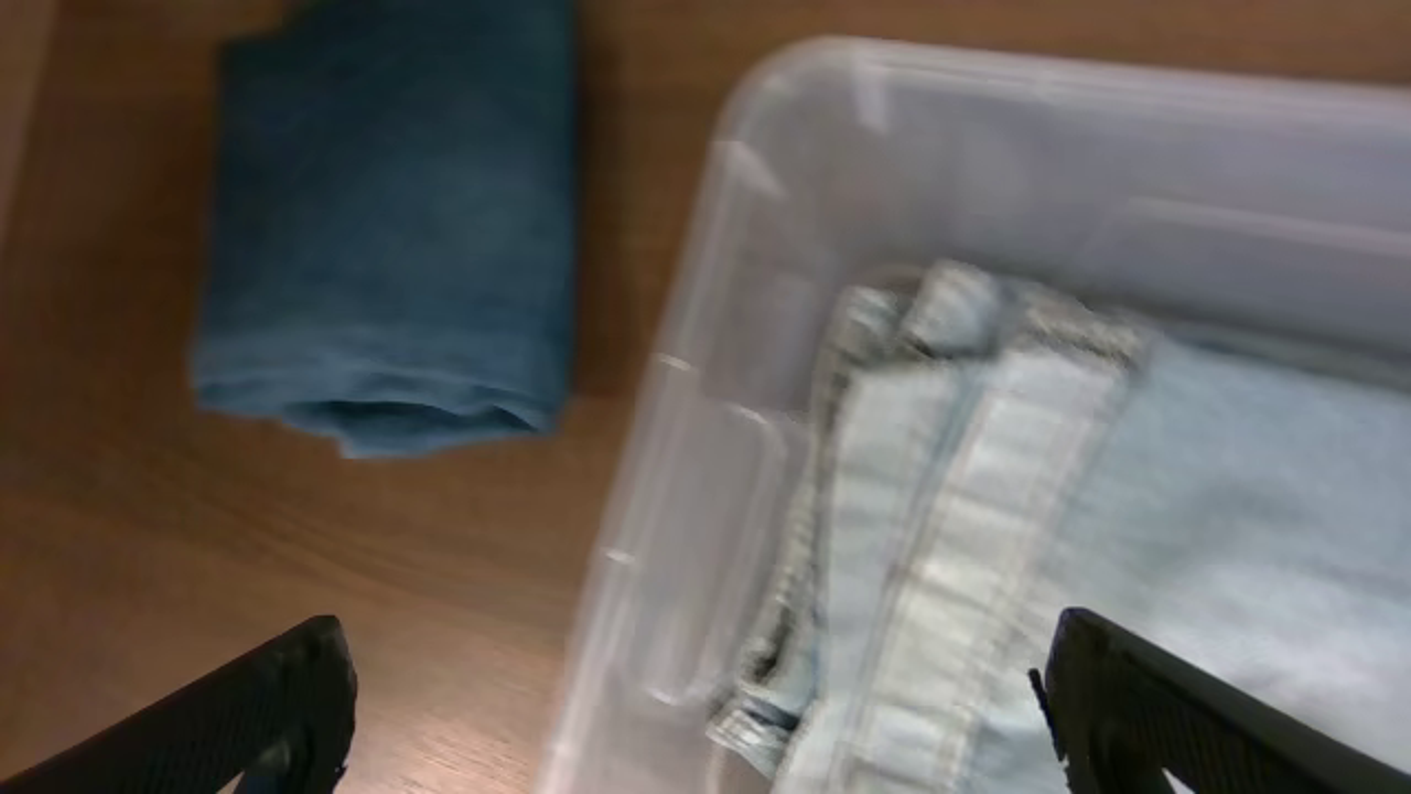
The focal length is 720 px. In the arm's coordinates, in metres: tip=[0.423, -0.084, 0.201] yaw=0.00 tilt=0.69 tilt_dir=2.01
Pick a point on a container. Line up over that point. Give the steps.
Container: at (1182, 195)
Spot straight below the gripper: (855, 571)
Offset right in the picture ≈ 0.088 m
Offset up in the picture ≈ 0.096 m
Picture right, in the arm's axes = (cos(yaw), sin(yaw)) = (cos(0.00), sin(0.00)) = (1.000, 0.000)
Picture up, in the arm's axes = (-sin(yaw), cos(yaw)) = (0.000, 1.000)
Move = offset right × picture right + offset up × picture up = 0.088 × (1.000, 0.000) + 0.096 × (0.000, 1.000) = (0.088, 0.096) m
Target = tip + move = (0.423, -0.084) + (0.088, 0.096) = (0.511, 0.012) m
Distance to move = √(0.088² + 0.096²) = 0.130 m
Already lined up (within 0.02 m)? 0.130 ≥ 0.02, so no
